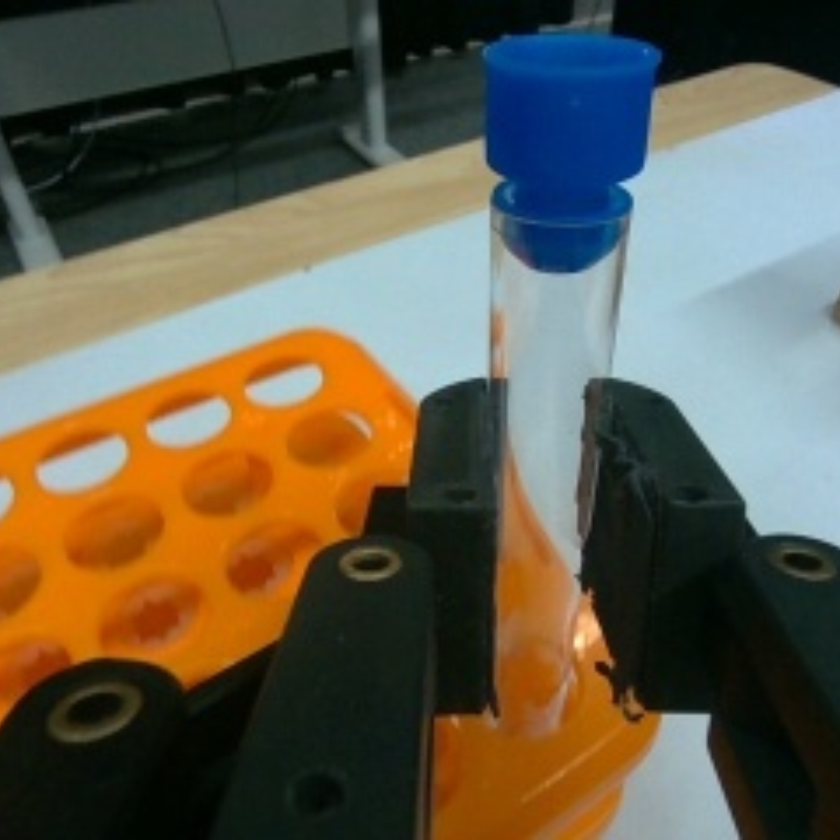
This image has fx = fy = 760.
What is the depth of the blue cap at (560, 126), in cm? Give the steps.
Actual size ≈ 1.2 cm
Edge pixels: (488, 126), (649, 126)
Apparent size = 649 − 488 = 161 px
Depth = focal length × actual size ÷ apparent size = 760 × 1.2 ÷ 161 = 5.7 cm
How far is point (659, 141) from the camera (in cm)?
43.3
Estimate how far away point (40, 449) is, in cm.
15.7
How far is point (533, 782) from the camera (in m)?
0.111
